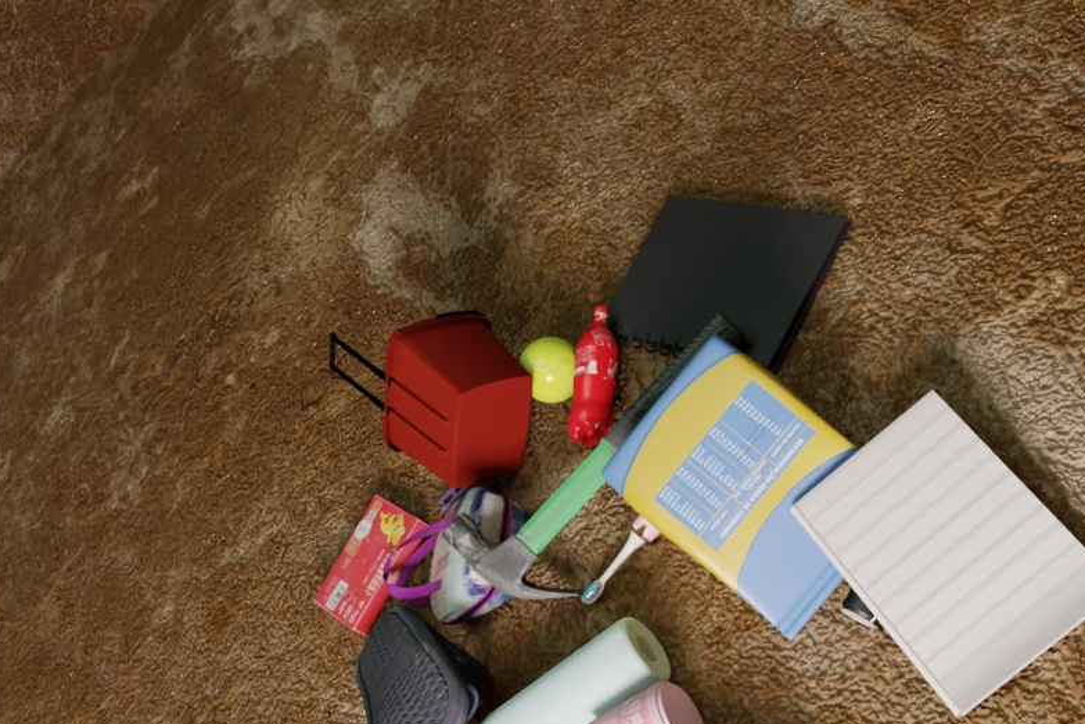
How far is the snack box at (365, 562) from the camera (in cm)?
134.0
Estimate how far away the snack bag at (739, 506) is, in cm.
103.6
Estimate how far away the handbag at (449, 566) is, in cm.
124.9
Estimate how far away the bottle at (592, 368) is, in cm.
123.3
